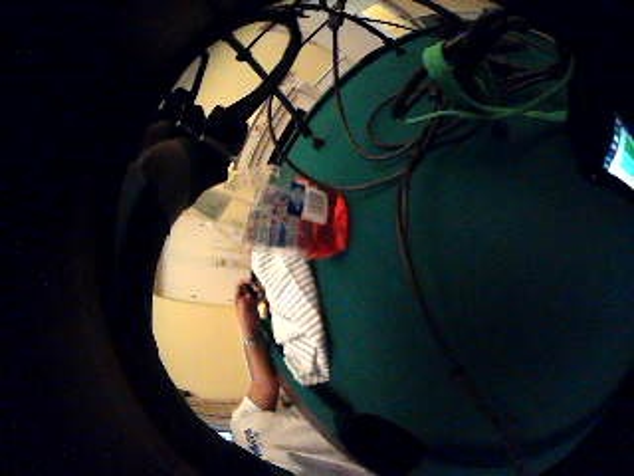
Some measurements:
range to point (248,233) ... 13 cm
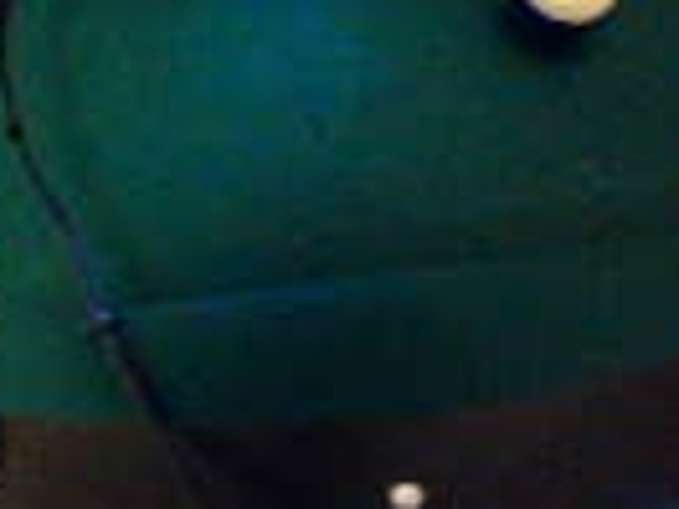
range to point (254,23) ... 19 cm
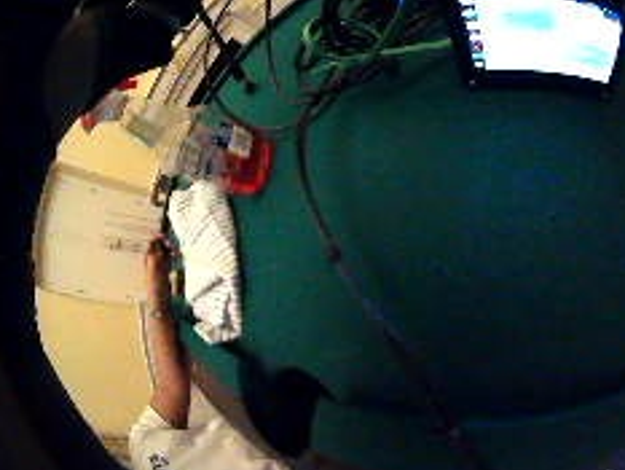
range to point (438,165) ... 13 cm
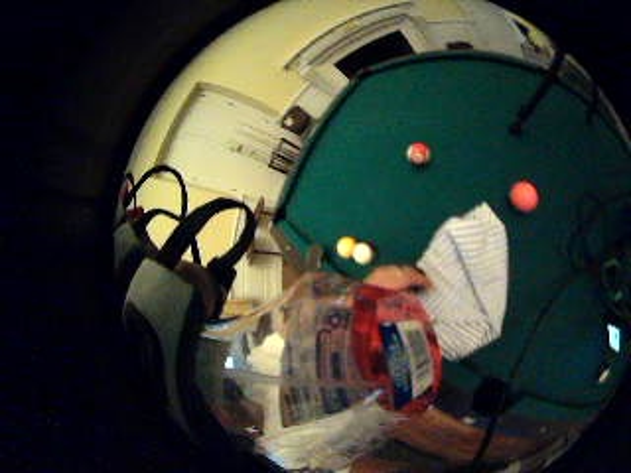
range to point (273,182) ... 272 cm
